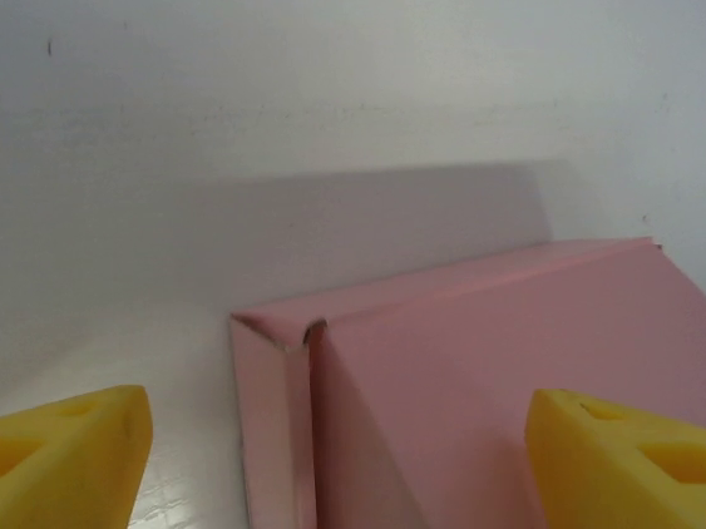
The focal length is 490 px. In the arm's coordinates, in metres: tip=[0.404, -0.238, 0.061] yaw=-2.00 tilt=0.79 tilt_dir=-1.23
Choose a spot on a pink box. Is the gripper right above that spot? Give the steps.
Pink box: at (371, 362)
Spot straight below the gripper: (340, 410)
Gap right in the picture ~ 0.007 m
Gap up in the picture ~ 0.010 m
Picture right, in the arm's axes = (cos(yaw), sin(yaw)) = (cos(-2.00), sin(-2.00)) = (-0.416, -0.909)
Picture up, in the arm's axes = (-sin(yaw), cos(yaw)) = (0.909, -0.416)
Move = gap right * picture right + gap up * picture up = 0.007 * (-0.416, -0.909) + 0.010 * (0.909, -0.416) = (0.006, -0.011) m
Goal = tip + move = (0.404, -0.238) + (0.006, -0.011) = (0.410, -0.249) m
Distance to move = sqrt(0.006**2 + (-0.011)**2) = 0.013 m
Lined up (within 0.02 m)? 0.013 < 0.02, so yes
